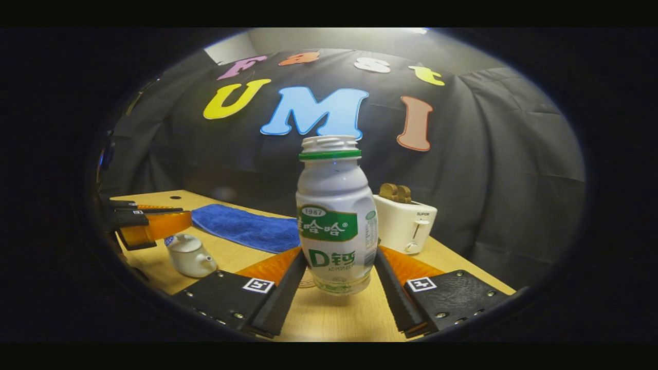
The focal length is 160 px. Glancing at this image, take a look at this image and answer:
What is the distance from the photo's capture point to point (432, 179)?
50.4 cm

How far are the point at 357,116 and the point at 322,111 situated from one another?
12.8 cm

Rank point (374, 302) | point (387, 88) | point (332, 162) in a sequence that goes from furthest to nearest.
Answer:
point (387, 88) → point (374, 302) → point (332, 162)

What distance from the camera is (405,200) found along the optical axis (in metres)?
0.36

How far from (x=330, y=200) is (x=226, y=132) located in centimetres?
70.7

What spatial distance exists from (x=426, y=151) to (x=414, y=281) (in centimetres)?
59.2

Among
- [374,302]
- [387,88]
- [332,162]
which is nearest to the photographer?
[332,162]

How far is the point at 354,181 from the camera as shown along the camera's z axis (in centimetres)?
9.6

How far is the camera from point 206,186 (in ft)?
1.89

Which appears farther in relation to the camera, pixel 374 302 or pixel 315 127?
pixel 315 127

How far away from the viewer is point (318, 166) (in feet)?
0.31

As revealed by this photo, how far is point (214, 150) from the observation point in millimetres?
537

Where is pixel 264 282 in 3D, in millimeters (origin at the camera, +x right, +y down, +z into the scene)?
(-38, 56, 70)

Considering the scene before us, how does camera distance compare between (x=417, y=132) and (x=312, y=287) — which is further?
(x=417, y=132)

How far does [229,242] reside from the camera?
27.0cm

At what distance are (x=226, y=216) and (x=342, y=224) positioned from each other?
0.36 meters

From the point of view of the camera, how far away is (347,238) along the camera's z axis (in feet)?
0.33

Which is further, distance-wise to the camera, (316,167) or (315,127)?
(315,127)

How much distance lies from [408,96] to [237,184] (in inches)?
33.23

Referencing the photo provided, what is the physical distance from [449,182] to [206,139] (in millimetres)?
1164

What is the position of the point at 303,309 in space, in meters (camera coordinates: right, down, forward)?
(-0.034, 0.167, 0.147)

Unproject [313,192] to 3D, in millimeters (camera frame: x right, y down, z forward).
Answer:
(-10, -3, 96)

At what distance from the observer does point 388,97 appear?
1.489ft
